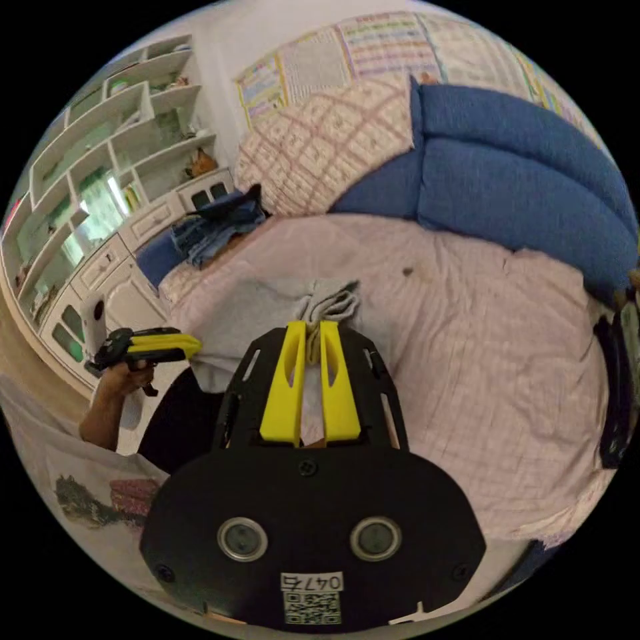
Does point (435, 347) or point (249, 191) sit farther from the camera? point (249, 191)
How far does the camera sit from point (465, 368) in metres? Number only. 0.32
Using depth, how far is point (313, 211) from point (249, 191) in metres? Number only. 0.53
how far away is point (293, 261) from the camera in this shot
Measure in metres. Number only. 0.72
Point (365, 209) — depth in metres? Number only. 0.83
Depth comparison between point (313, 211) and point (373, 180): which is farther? point (313, 211)
